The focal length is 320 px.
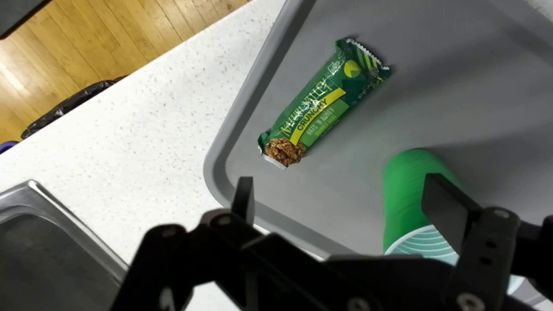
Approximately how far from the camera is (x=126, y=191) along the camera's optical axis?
40.4cm

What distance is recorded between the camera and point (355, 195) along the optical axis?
0.347 m

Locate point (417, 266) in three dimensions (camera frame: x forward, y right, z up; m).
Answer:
(0.094, 0.041, -0.033)

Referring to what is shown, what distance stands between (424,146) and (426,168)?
0.095 ft

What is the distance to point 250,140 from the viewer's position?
12.95 inches

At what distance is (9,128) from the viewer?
1.656m

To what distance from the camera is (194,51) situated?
0.952 ft

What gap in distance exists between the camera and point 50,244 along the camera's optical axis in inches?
19.79

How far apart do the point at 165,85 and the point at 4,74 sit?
1673mm

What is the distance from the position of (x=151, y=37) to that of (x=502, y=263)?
1.367 meters

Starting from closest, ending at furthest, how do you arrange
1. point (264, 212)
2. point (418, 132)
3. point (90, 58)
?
point (418, 132) < point (264, 212) < point (90, 58)

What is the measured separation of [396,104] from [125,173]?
318mm

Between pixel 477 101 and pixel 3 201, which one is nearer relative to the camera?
pixel 477 101

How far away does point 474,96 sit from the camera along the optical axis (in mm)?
268

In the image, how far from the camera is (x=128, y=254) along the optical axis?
48.0 cm

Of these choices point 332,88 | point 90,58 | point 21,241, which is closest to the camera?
point 332,88

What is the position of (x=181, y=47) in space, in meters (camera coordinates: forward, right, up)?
(0.291, -0.089, 0.099)

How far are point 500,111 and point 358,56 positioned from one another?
0.431 feet

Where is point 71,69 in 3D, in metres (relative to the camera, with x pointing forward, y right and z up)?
(1.417, -0.924, 0.384)

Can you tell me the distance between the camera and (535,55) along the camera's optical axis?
9.61 inches

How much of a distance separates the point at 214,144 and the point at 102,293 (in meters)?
0.418

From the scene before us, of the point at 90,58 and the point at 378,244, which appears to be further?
the point at 90,58

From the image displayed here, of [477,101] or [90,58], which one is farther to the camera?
[90,58]
